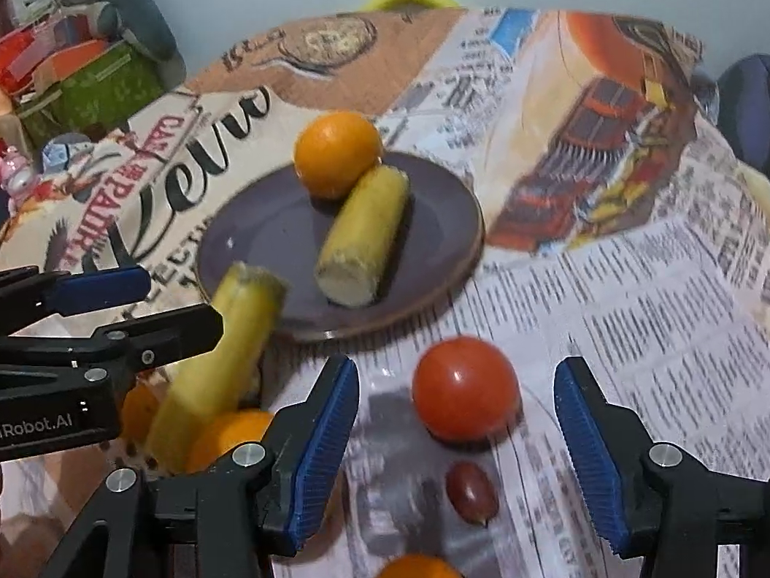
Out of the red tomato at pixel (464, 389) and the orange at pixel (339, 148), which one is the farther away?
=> The orange
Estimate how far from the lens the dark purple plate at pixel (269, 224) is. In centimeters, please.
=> 31.5 centimeters
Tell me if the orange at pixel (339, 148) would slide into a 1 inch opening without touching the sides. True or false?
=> False
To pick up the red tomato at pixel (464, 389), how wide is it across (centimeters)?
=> 4.5 centimeters
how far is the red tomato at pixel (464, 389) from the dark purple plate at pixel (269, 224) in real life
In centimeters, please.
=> 20.9 centimeters
